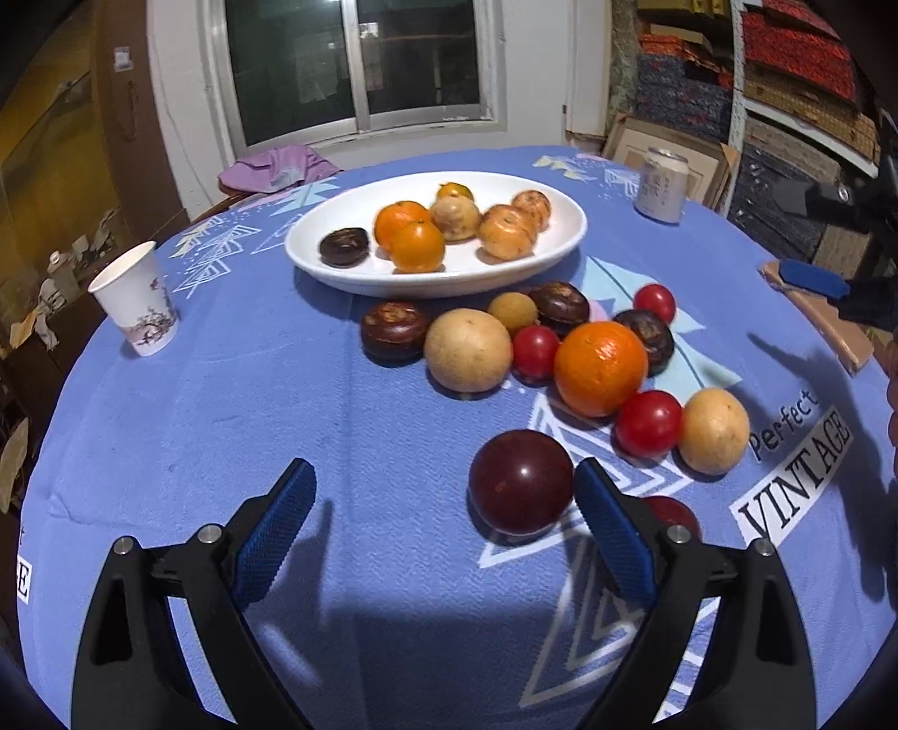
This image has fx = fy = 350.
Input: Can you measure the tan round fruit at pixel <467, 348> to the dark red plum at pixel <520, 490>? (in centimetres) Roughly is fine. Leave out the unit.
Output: 8
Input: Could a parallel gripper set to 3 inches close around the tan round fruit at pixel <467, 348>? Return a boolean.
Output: True
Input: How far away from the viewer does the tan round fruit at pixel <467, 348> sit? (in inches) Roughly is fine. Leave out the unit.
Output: 6
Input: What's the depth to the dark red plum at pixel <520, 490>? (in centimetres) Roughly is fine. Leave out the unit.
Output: 11
